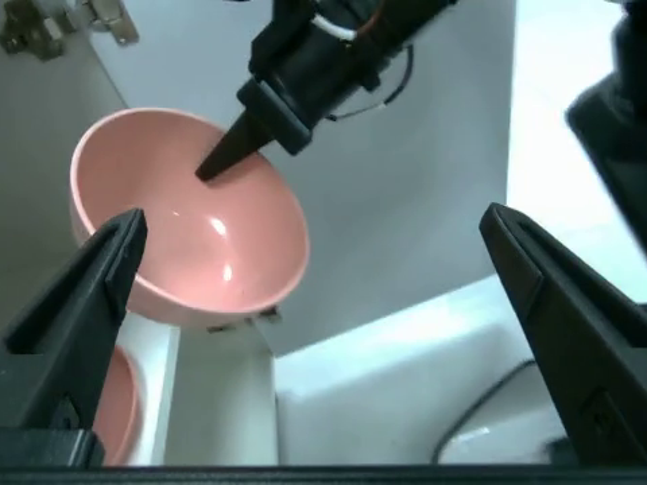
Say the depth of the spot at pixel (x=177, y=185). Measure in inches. Roughly 13.8 in.
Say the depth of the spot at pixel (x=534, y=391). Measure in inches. Roughly 17.4 in.
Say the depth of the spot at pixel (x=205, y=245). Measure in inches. Roughly 13.9 in.
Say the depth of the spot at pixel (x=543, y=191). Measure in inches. Roughly 37.9 in.
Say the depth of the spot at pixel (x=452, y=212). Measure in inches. Roughly 24.1 in.
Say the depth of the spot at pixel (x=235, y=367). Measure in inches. Roughly 26.2 in.
